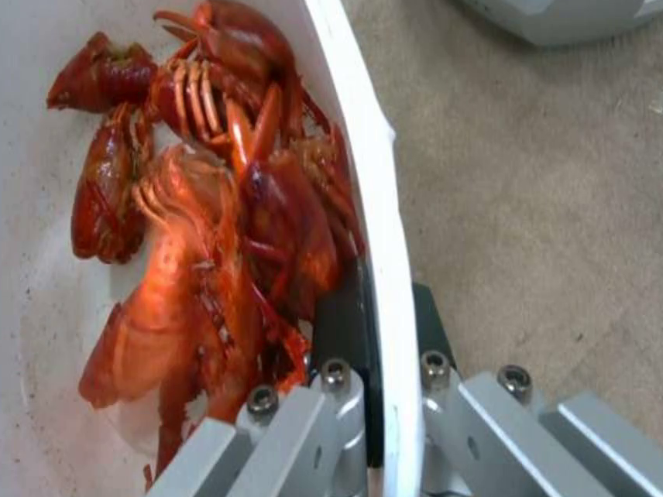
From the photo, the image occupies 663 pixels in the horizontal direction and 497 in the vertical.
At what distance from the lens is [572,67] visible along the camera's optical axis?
2.133 ft

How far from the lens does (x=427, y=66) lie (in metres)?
0.742

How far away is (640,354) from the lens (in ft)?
1.971

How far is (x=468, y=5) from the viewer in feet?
2.347

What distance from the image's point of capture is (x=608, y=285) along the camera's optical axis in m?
0.619

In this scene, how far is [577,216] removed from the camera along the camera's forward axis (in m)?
0.639

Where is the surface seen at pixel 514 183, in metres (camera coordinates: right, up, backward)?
(0.331, 0.087, -0.677)

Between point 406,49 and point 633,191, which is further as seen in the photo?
point 406,49

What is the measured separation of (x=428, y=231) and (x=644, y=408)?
0.406 meters

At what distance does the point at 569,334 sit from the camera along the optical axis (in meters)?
0.638

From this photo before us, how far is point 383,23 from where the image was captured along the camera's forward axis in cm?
77.8

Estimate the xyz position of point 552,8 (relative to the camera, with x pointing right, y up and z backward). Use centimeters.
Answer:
(32.9, 26.7, -55.3)

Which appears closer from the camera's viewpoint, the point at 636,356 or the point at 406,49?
the point at 636,356

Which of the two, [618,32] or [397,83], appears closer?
[618,32]

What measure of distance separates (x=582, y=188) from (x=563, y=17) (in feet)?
0.704

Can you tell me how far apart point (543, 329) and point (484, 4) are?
43.4cm

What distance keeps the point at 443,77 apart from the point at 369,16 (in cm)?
18.7

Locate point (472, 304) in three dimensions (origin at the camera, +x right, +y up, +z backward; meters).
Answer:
(0.262, -0.078, -0.697)

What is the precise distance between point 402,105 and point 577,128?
0.310 metres

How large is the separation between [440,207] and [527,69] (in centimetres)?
23.9

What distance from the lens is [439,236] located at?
723 mm
